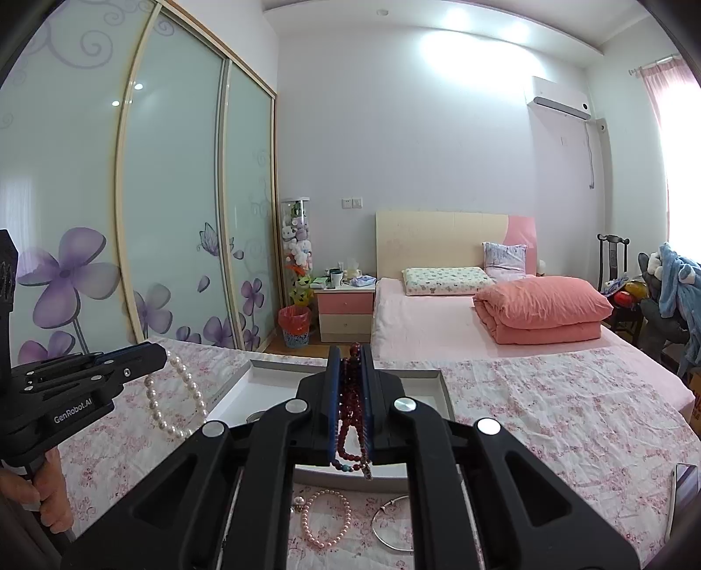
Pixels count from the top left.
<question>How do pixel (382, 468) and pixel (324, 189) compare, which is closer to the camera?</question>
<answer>pixel (382, 468)</answer>
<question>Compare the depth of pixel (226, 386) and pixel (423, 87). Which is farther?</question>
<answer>pixel (423, 87)</answer>
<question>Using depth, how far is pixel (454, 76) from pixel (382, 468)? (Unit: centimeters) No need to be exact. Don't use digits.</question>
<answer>two hundred eighty-three centimetres</answer>
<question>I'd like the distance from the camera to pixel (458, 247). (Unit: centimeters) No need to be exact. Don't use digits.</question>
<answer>two hundred fifteen centimetres</answer>
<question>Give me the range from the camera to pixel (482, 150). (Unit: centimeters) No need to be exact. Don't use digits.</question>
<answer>one hundred ninety-eight centimetres</answer>
